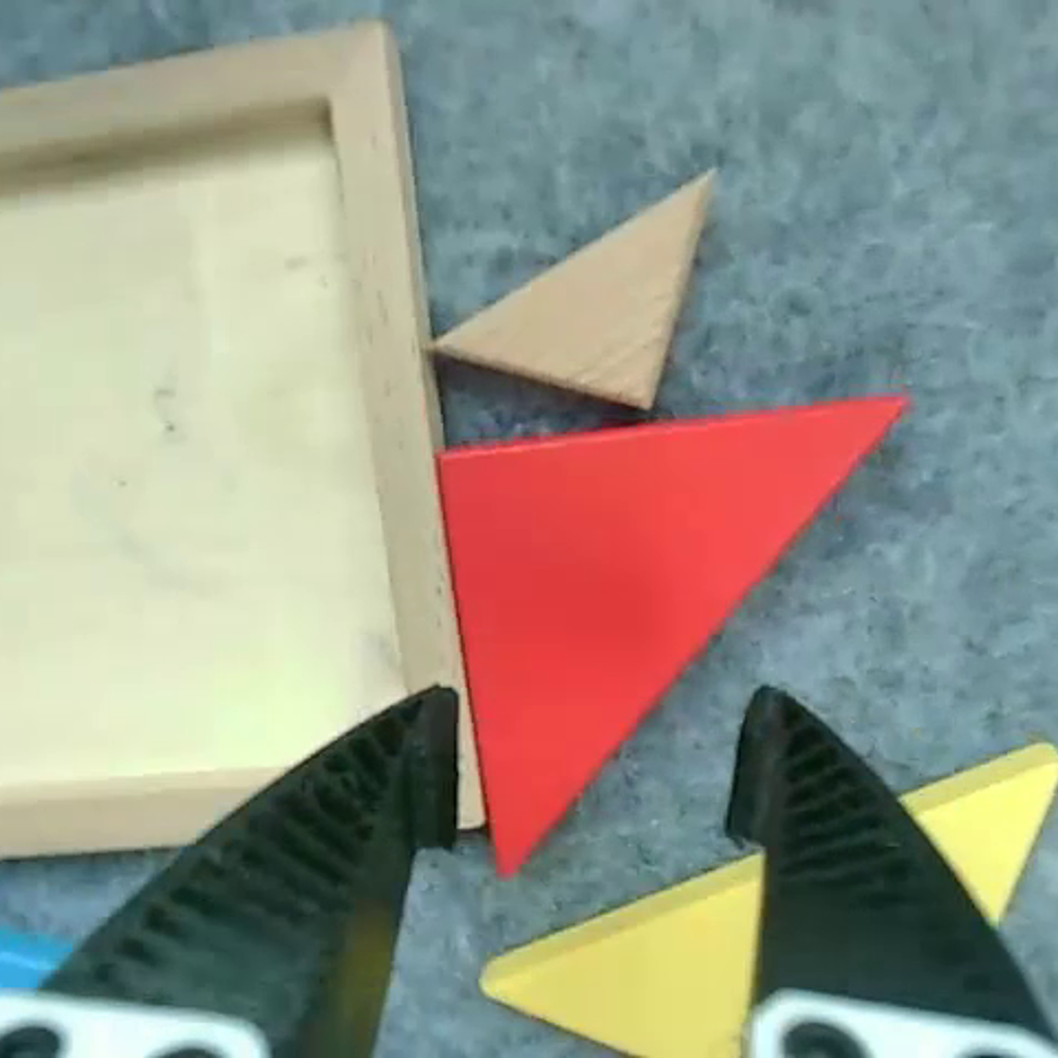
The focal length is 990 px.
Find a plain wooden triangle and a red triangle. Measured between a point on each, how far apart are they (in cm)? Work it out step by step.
Plain wooden triangle: at (596, 309), depth: about 14.2 cm
Red triangle: at (618, 541), depth: about 14.3 cm
Gap across the image: about 3.3 cm
Depth gap = 14.3 - 14.2 = 0.1 cm
Straight-line distance = sqrt(gap across the image^2 + depth gap^2) = sqrt(3.3^2 + 0.1^2) = 3.3 cm
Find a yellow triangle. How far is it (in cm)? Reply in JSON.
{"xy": [662, 970], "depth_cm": 15.2}
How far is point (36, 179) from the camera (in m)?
0.158
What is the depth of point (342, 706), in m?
0.159
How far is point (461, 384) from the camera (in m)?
0.154
